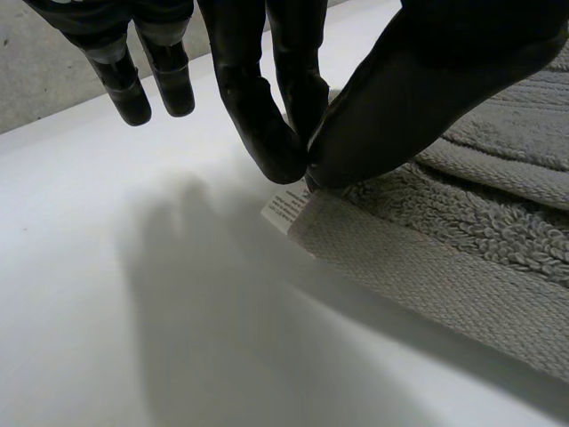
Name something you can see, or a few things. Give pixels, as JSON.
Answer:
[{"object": "small white label", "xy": [286, 209]}]

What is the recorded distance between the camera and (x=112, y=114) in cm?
41.6

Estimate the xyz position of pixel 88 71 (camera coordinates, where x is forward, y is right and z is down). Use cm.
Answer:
(51.8, -29.5, -21.7)

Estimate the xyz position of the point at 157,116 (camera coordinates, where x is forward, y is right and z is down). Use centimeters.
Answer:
(35.7, -13.1, -10.3)

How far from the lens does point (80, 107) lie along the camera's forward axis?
504 millimetres

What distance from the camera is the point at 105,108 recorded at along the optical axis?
0.449 meters

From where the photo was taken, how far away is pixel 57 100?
511mm

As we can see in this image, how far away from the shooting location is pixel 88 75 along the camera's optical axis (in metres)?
0.520

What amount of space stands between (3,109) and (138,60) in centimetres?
19.9

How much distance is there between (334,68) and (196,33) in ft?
1.133

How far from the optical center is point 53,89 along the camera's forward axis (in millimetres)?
504

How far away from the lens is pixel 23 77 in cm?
48.0

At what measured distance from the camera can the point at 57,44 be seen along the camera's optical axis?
48.5cm
